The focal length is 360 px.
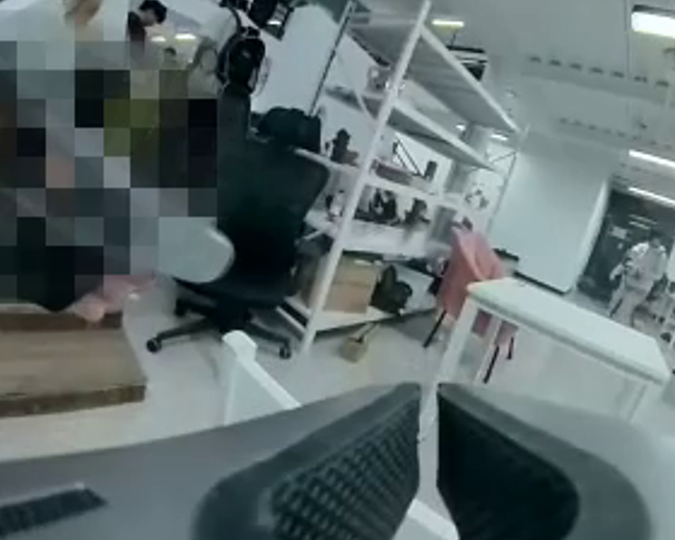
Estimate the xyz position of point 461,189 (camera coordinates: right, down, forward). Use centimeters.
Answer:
(123.1, -79.9, 341.7)

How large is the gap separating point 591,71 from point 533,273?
10.003 ft

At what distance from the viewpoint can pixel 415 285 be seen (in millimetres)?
2670

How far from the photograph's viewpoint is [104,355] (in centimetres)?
138.7

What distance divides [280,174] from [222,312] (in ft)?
2.44

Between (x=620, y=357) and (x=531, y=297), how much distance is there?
51.7cm

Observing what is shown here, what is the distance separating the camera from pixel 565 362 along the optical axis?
2903mm

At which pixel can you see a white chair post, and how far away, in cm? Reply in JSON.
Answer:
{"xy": [235, 379], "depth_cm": 38.7}

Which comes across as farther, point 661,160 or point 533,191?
point 533,191

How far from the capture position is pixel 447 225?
353.6 cm

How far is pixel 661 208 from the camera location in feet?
12.74

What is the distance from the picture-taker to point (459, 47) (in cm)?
599.1

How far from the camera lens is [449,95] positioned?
8.535 ft

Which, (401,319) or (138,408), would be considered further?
(401,319)

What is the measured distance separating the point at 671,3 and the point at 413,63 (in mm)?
1961

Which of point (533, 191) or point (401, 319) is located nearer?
point (401, 319)

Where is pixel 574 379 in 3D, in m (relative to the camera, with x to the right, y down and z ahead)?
(1.894, 0.989, 2.585)

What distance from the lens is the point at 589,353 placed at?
1077 millimetres
